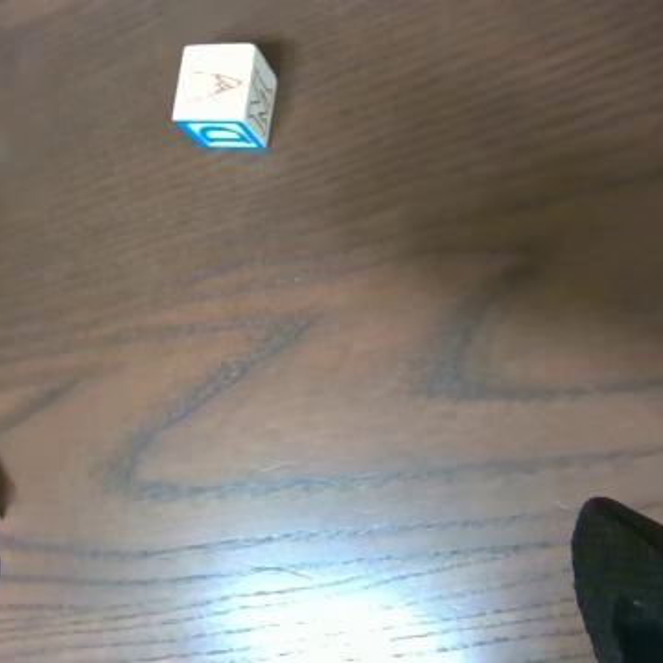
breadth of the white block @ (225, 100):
3.8 centimeters
